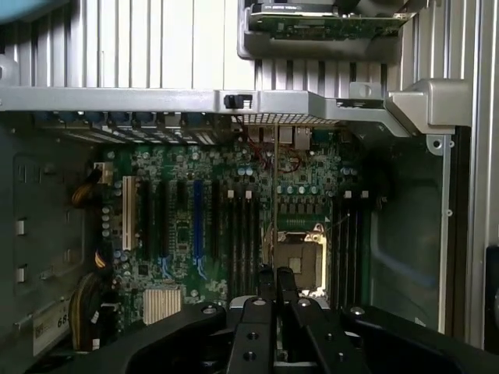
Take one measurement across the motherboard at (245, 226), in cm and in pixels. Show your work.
Physical size ~ 28.9 cm
Opposite edges: (102, 240), (342, 218)
Size in pixels = sqrt((342 - 102)**2 + (240 - 218)**2) = 241 px
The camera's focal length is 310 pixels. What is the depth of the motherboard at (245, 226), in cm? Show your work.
Depth = focal length * physical size / size in pixels = 310 * 28.9 / 241 = 37.2 cm
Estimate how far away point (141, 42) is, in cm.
37.7
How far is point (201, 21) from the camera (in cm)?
37.9
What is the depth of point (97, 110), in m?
0.213
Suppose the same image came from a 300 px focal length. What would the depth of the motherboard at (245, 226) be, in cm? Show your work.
Depth = focal length * physical size / size in pixels = 300 * 28.9 / 241 = 36.0 cm
